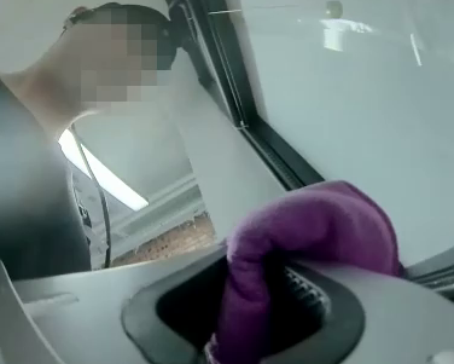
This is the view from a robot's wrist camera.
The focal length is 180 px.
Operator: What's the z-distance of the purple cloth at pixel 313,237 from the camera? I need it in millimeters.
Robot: Looks like 87 mm.
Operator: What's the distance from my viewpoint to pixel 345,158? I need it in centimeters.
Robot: Pixel 345,158 sits about 33.0 cm away.
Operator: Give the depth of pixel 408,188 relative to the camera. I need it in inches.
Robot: Estimated at 8.1 in.
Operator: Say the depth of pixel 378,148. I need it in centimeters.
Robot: Looks like 23.3 cm.
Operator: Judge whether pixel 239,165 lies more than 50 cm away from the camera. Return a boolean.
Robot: True
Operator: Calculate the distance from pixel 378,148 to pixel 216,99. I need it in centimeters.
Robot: My estimate is 100.8 cm.
